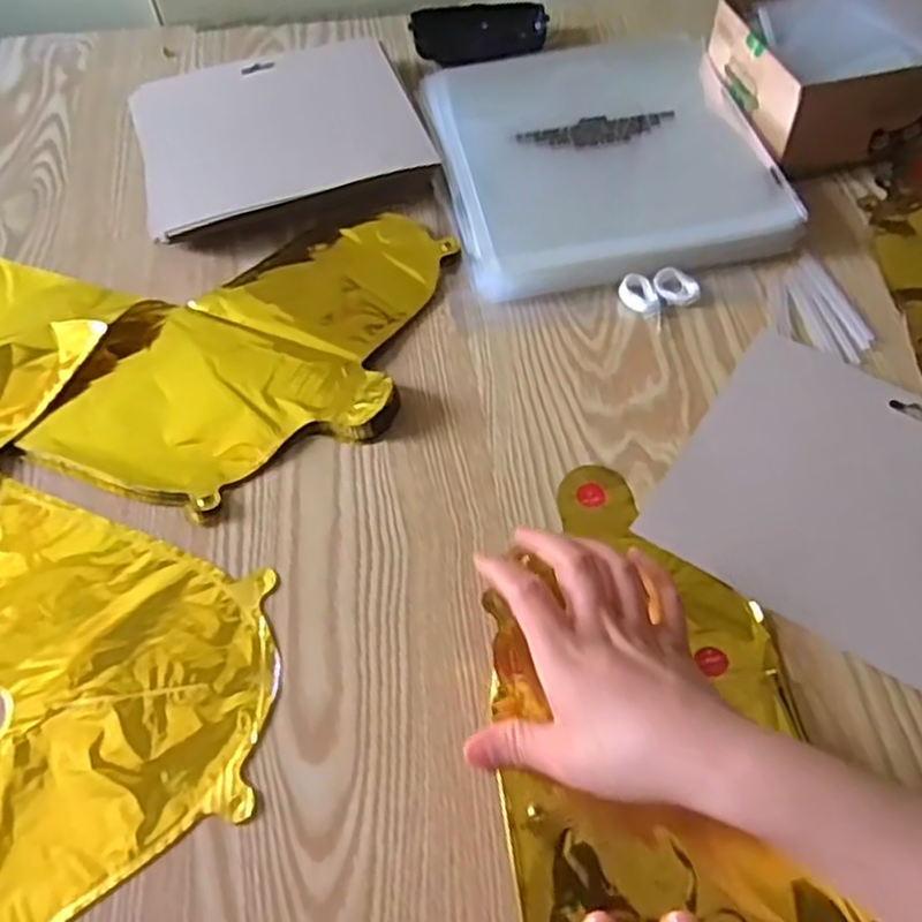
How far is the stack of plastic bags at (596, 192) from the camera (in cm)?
56.4
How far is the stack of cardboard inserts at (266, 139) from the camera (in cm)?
58.1
